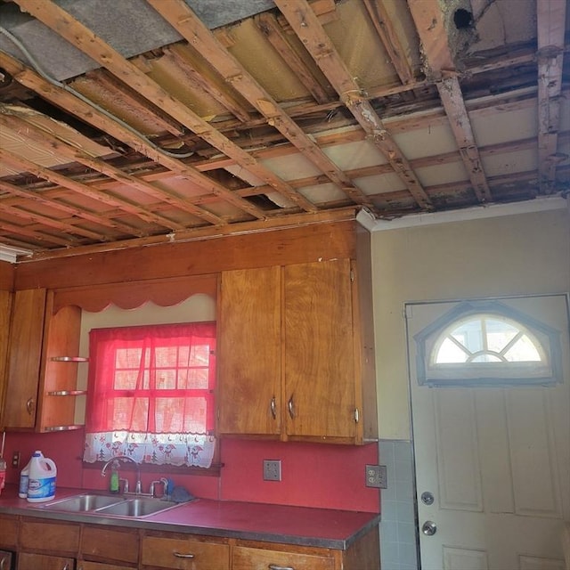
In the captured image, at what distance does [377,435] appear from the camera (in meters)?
2.93

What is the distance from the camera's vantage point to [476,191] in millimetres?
2678

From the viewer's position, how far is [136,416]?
3496 mm

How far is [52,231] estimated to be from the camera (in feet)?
11.2

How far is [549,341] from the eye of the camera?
269 centimetres

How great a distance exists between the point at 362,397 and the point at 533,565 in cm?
111

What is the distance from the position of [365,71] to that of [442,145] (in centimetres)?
68

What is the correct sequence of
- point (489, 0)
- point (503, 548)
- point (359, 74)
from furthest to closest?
1. point (503, 548)
2. point (359, 74)
3. point (489, 0)

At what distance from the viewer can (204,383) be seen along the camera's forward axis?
3.35 m

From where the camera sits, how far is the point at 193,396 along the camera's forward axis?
3354mm

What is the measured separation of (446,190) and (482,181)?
9.1 inches

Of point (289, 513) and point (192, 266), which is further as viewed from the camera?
point (192, 266)

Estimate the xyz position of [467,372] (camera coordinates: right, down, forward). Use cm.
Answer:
(97, 47, 281)

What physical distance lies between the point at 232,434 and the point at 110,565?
2.93 ft

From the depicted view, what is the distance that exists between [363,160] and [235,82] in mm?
896

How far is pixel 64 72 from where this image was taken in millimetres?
1645

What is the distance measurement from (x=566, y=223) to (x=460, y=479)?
1.44 m

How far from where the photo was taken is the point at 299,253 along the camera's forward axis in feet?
10.1

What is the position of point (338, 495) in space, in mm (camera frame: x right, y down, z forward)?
(299, 1168, 2943)

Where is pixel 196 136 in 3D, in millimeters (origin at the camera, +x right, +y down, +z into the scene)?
(-350, -586, 2096)

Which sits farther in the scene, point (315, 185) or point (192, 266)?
point (192, 266)

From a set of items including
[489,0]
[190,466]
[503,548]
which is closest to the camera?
[489,0]

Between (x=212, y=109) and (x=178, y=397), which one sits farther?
(x=178, y=397)
